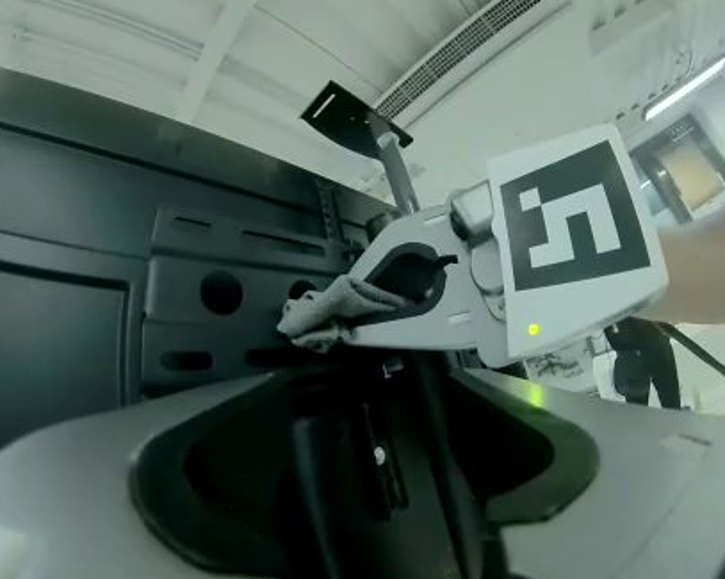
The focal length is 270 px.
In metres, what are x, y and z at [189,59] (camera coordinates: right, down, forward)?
(-0.933, -1.155, 0.954)

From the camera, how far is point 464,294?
5.79 inches

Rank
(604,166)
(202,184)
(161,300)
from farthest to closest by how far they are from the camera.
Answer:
(202,184) > (161,300) > (604,166)

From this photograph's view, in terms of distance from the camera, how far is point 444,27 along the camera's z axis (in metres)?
1.064

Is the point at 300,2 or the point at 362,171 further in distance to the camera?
the point at 362,171

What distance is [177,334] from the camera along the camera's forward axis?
14.7 centimetres

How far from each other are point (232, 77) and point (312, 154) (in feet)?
2.746

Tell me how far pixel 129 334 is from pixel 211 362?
9.1 centimetres

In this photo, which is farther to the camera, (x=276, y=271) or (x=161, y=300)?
(x=276, y=271)

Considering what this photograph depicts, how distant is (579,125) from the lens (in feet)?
6.891

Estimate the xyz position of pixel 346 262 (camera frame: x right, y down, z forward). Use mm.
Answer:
(-16, -27, 268)

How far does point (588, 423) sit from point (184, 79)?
1.847m

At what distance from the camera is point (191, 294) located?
0.159 metres

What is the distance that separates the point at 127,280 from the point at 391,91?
1.604 meters

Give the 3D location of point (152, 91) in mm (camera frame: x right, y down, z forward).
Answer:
(-1213, -1054, 1038)

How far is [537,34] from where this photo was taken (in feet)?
2.867

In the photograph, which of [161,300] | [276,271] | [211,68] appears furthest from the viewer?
[211,68]

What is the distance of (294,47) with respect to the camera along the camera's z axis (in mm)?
1066

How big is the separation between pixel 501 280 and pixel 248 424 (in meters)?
0.119

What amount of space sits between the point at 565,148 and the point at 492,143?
2.800 metres

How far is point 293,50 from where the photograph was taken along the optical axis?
1.086m

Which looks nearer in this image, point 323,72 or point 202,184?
point 202,184

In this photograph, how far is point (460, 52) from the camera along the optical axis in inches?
39.97
